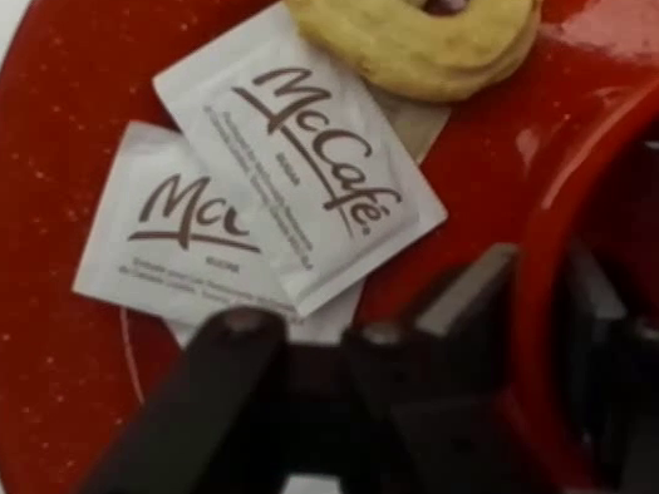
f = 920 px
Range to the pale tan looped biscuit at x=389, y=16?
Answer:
~0.196 m.
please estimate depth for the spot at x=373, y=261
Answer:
~0.215 m.
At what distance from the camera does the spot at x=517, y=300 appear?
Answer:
~0.141 m.
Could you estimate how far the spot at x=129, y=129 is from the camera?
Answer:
~0.211 m.
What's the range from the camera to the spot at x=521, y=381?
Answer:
~0.119 m.
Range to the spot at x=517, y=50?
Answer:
~0.199 m.
